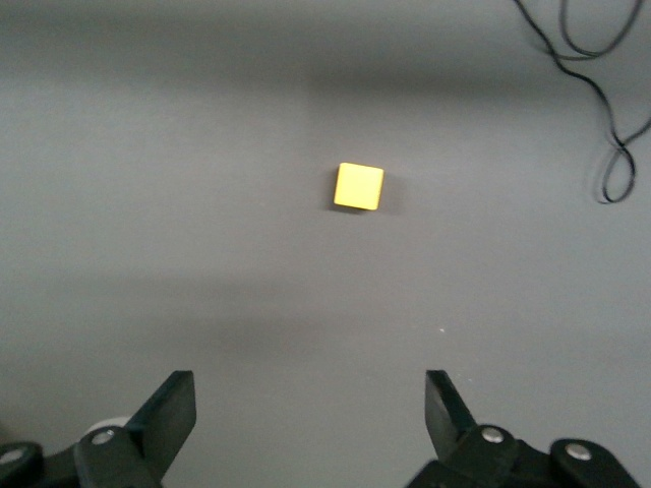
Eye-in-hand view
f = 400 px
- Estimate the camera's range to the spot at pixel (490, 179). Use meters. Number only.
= 0.514
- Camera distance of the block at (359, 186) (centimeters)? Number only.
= 47.3
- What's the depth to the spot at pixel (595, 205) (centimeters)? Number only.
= 51.4
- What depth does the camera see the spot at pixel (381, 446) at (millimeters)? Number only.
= 581
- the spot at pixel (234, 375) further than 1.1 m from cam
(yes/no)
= no
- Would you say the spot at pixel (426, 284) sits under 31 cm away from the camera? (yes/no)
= no
